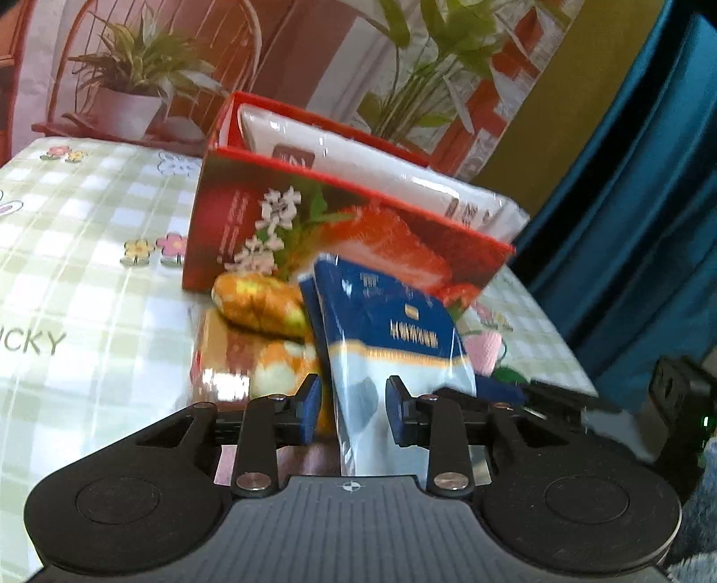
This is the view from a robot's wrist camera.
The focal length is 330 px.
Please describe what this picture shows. A black gripper is positioned before a blue and white packet and other colourful packages on a checked tablecloth, with a red box, potted plants and a blue curtain behind them.
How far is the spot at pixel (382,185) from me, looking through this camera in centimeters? 24.2 centimetres
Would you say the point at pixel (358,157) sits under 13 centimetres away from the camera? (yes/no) No
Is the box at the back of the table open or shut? The box is open at the top.
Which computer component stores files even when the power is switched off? The storage drive.
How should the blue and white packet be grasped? Gently, by its sides, without crushing it.
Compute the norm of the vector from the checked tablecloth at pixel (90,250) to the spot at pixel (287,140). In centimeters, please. 19.8 centimetres
